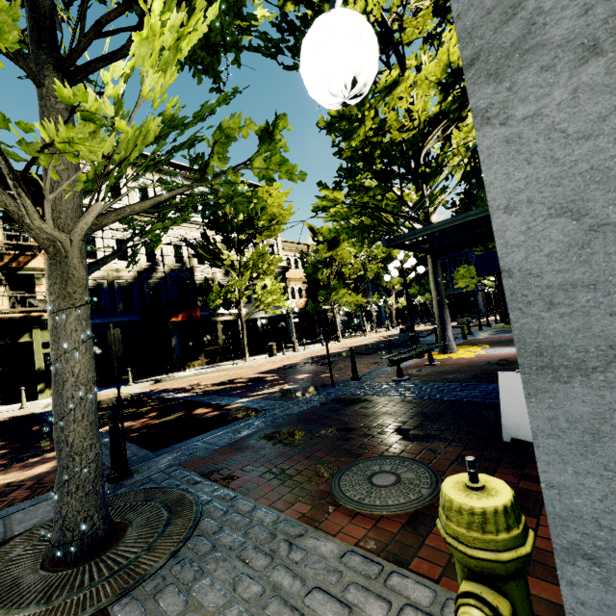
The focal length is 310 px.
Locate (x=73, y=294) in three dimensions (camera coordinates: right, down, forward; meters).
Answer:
(-2.03, -0.12, 2.67)

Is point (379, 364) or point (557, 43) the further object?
point (379, 364)

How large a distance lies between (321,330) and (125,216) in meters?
27.5

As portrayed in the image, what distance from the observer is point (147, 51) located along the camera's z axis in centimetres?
162

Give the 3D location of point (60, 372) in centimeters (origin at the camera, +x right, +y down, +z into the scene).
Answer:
(-214, 56, 265)

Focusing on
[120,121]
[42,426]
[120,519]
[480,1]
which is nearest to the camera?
[480,1]

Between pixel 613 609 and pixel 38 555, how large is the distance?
3822mm

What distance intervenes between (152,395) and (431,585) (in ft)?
40.9

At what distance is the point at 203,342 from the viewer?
21391 millimetres

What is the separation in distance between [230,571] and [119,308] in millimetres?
19046

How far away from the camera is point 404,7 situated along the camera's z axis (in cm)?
815

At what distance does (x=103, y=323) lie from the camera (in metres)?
17.0

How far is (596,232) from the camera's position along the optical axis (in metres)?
0.65

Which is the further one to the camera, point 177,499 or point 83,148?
point 177,499

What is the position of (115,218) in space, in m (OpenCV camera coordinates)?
(-1.90, -0.88, 3.04)

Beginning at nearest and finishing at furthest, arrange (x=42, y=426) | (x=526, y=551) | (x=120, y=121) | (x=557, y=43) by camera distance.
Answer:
(x=557, y=43) < (x=526, y=551) < (x=120, y=121) < (x=42, y=426)

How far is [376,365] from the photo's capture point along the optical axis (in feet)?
37.1

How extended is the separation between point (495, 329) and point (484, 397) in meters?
14.0

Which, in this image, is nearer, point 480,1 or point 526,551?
point 480,1

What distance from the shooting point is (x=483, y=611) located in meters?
0.92

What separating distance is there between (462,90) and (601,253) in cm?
1001

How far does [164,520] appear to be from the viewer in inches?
113

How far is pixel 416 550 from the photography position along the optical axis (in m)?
2.13
